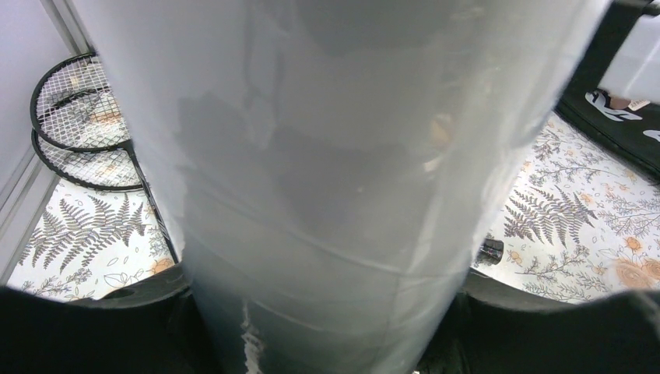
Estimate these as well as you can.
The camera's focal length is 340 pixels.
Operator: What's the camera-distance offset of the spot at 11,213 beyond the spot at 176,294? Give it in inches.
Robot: 12.6 inches
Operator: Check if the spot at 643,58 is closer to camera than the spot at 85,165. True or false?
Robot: true
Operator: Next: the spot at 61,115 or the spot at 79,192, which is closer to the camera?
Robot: the spot at 79,192
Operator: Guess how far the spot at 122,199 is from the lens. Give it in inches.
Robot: 16.5 inches
